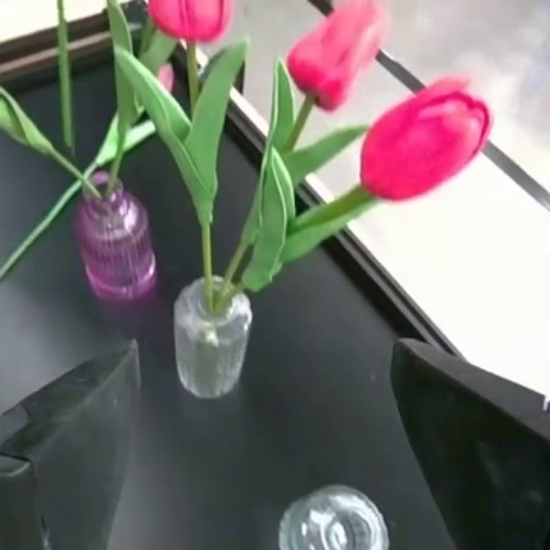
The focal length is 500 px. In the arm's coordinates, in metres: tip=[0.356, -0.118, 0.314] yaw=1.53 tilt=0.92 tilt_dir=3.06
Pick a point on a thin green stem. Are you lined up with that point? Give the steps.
Thin green stem: at (304, 112)
Going straight down, the gripper lands at: (224, 518)
Offset right in the image ~ 0.025 m
Offset up in the image ~ 0.135 m
Image right, in the arm's axes = (cos(yaw), sin(yaw)) = (cos(1.53), sin(1.53)) = (0.041, 0.999)
Image up, in the arm's axes = (-sin(yaw), cos(yaw)) = (-0.999, 0.041)
Move = offset right * image right + offset up * image up = 0.025 * (0.041, 0.999) + 0.135 * (-0.999, 0.041) = (-0.134, 0.031) m
New position = tip + move = (0.356, -0.118) + (-0.134, 0.031) = (0.222, -0.087) m
Distance to move = sqrt((-0.134)**2 + 0.031**2) = 0.138 m
Lined up (within 0.02 m)? 0.138 >= 0.02, so no
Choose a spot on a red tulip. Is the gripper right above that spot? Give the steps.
Red tulip: at (427, 136)
Going straight down, the gripper lands at: (224, 518)
Offset right in the image ~ 0.050 m
Offset up in the image ~ 0.074 m
Image right, in the arm's axes = (cos(yaw), sin(yaw)) = (cos(1.53), sin(1.53)) = (0.041, 0.999)
Image up, in the arm's axes = (-sin(yaw), cos(yaw)) = (-0.999, 0.041)
Move = offset right * image right + offset up * image up = 0.050 * (0.041, 0.999) + 0.074 * (-0.999, 0.041) = (-0.072, 0.053) m
New position = tip + move = (0.356, -0.118) + (-0.072, 0.053) = (0.284, -0.065) m
Distance to move = sqrt((-0.072)**2 + 0.053**2) = 0.089 m
Lined up (within 0.02 m)? 0.089 >= 0.02, so no
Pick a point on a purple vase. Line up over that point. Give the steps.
Purple vase: at (110, 214)
Going straight down, the gripper lands at: (224, 518)
Offset right in the image ~ -0.094 m
Offset up in the image ~ 0.203 m
Image right, in the arm's axes = (cos(yaw), sin(yaw)) = (cos(1.53), sin(1.53)) = (0.041, 0.999)
Image up, in the arm's axes = (-sin(yaw), cos(yaw)) = (-0.999, 0.041)
Move = offset right * image right + offset up * image up = -0.094 * (0.041, 0.999) + 0.203 * (-0.999, 0.041) = (-0.207, -0.086) m
New position = tip + move = (0.356, -0.118) + (-0.207, -0.086) = (0.149, -0.204) m
Distance to move = sqrt((-0.207)**2 + (-0.086)**2) = 0.224 m
Already lined up (within 0.02 m)? 0.224 >= 0.02, so no
